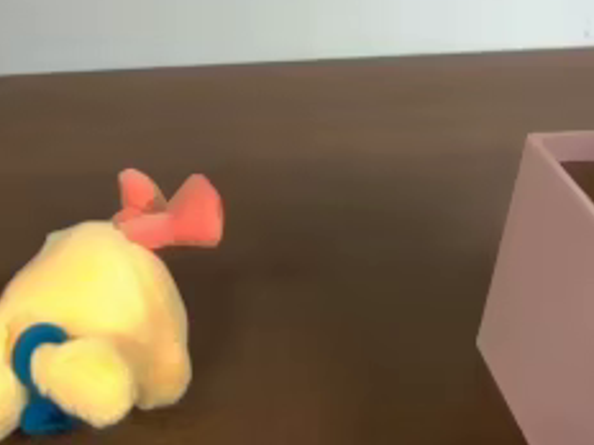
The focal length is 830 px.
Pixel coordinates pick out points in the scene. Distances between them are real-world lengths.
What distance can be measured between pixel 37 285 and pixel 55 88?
0.310 metres

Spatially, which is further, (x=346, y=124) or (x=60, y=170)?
(x=346, y=124)

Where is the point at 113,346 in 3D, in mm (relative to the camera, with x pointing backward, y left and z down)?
(-299, 67, 45)

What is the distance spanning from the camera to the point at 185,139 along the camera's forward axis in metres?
0.524

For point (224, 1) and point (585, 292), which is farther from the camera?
point (224, 1)

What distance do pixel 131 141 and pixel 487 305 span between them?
0.251 metres

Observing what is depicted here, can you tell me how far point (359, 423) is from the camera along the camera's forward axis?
33.5cm

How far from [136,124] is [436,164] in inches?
7.48

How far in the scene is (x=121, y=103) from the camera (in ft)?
1.847

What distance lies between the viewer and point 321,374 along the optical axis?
35.7cm

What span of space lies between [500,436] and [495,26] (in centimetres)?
40.4

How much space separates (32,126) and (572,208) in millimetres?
356

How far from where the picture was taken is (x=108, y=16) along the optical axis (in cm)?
59.3

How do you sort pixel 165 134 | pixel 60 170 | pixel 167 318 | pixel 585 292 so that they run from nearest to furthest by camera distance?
pixel 585 292, pixel 167 318, pixel 60 170, pixel 165 134

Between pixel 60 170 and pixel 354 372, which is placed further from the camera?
pixel 60 170

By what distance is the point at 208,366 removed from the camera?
354 mm

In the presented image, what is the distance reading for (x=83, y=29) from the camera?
0.593m

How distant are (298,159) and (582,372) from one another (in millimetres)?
248

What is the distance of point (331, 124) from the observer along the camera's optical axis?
0.551 meters

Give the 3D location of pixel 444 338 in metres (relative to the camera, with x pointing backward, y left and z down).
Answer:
(-0.383, -0.063, 0.051)

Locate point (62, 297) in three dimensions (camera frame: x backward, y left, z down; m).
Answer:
(-0.299, 0.087, 0.028)

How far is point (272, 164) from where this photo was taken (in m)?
0.501

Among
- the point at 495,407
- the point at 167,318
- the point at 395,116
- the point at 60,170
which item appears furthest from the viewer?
the point at 395,116
